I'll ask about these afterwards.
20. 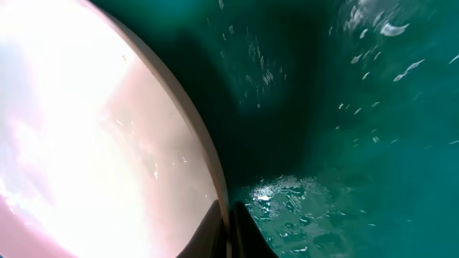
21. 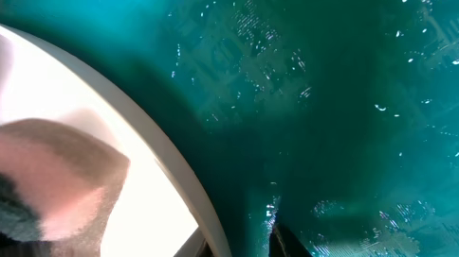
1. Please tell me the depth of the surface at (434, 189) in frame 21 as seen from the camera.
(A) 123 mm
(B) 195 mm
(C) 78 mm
(C) 78 mm
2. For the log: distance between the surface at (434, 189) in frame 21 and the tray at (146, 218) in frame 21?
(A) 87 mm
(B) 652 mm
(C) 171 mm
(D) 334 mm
(A) 87 mm
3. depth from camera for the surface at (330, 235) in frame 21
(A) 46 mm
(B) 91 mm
(B) 91 mm
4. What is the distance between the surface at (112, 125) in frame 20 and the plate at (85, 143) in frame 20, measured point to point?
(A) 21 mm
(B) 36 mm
(A) 21 mm
